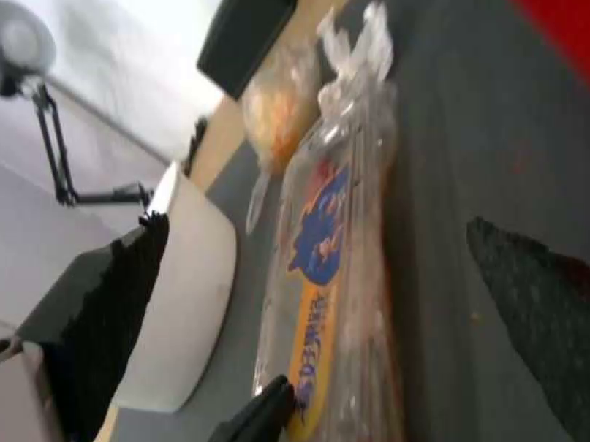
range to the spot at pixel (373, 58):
27.7 centimetres
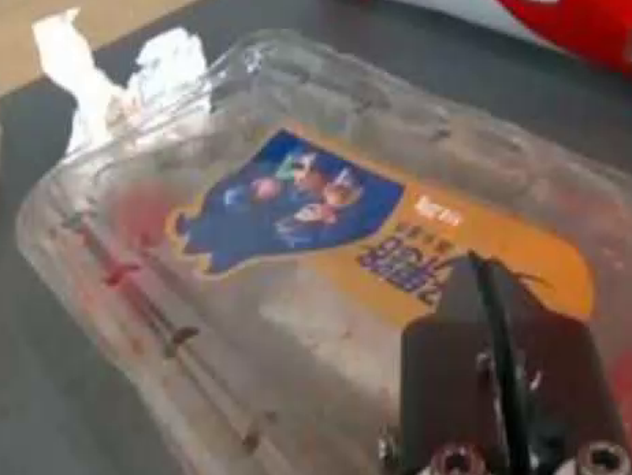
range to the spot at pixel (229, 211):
25.0 centimetres
